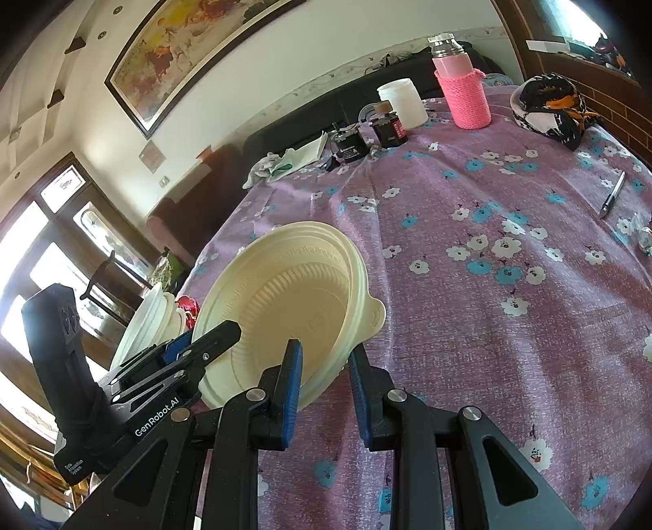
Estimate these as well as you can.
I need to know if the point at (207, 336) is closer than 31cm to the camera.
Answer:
Yes
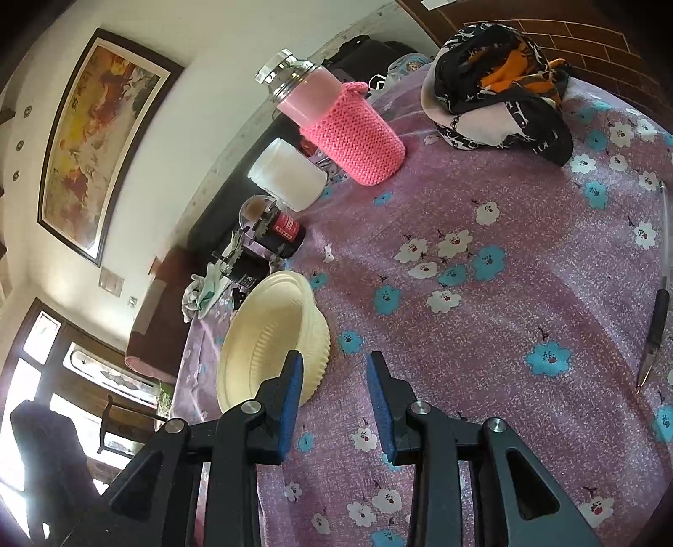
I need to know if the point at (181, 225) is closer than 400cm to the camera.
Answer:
Yes
